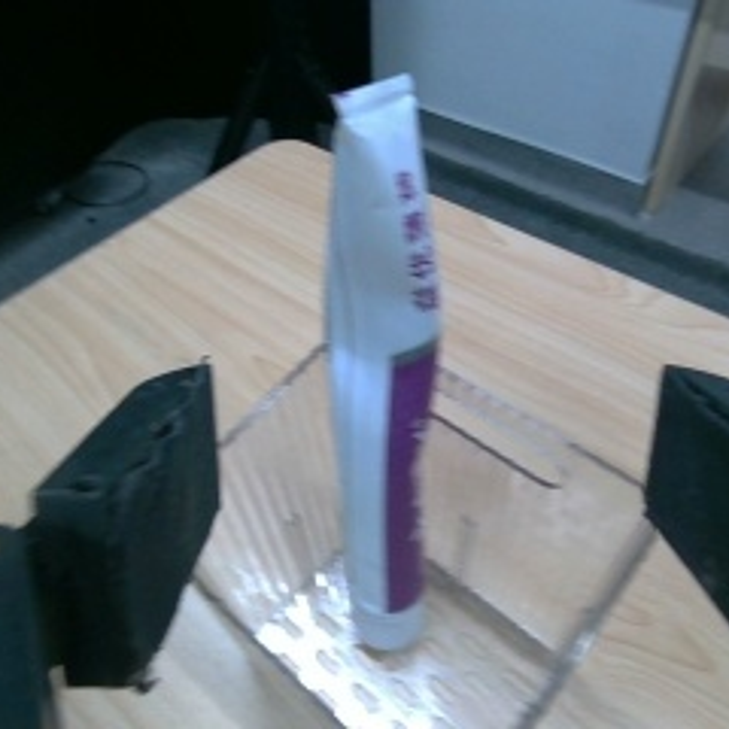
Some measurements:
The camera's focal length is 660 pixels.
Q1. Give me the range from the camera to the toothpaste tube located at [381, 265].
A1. 170 mm

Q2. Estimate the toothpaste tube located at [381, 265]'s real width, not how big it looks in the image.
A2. 32 mm

